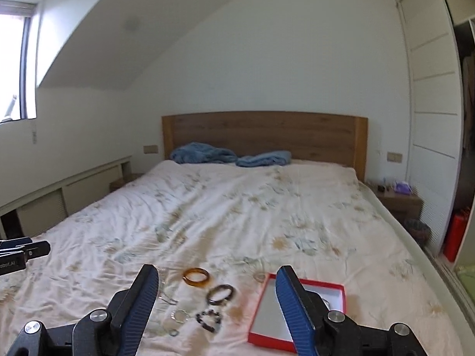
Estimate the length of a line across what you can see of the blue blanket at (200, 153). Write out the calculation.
Actual size ≈ 50.2 cm
Edge pixels: (171, 153), (234, 153)
Size in pixels = 234 - 171 = 63 px
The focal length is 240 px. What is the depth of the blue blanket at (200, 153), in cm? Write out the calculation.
Depth = focal length × actual size / size in pixels = 240 × 50.2 / 63 = 191.2 cm
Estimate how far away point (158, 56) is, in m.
1.962
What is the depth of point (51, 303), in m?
0.505
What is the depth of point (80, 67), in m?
1.389
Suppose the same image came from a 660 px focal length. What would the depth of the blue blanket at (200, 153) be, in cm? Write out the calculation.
Depth = focal length × actual size / size in pixels = 660 × 50.2 / 63 = 525.9 cm
